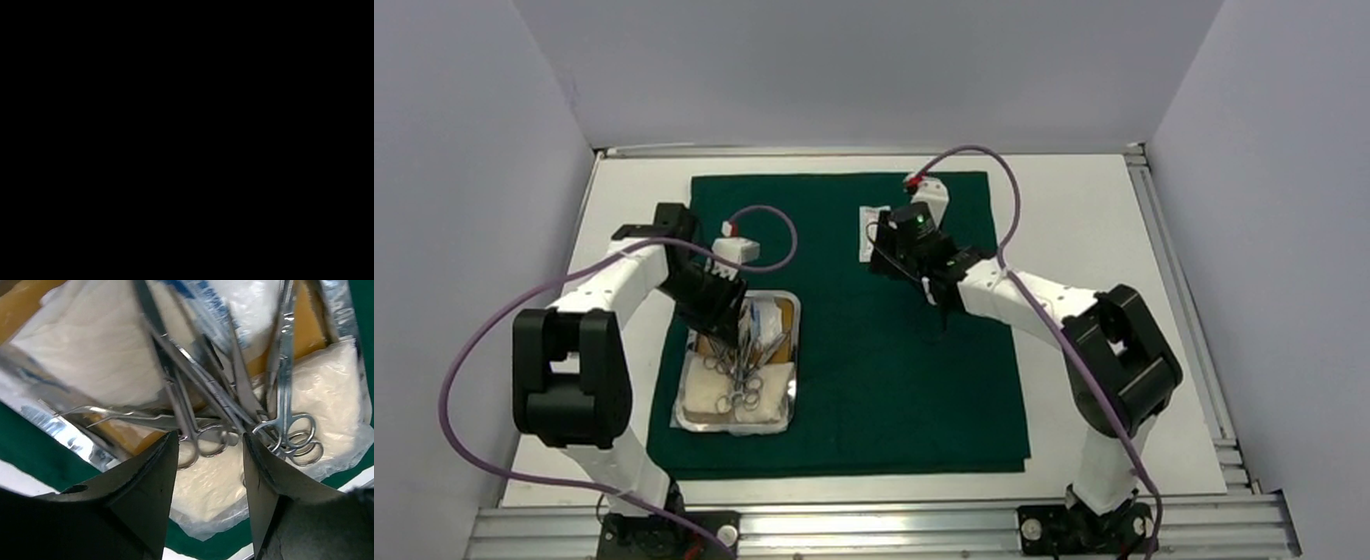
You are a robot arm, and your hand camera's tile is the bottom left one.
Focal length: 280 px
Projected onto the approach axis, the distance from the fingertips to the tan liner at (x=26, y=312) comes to 3.2 cm.
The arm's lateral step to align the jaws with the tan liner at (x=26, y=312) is 8.7 cm to the left.
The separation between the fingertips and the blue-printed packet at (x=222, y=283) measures 7.8 cm.
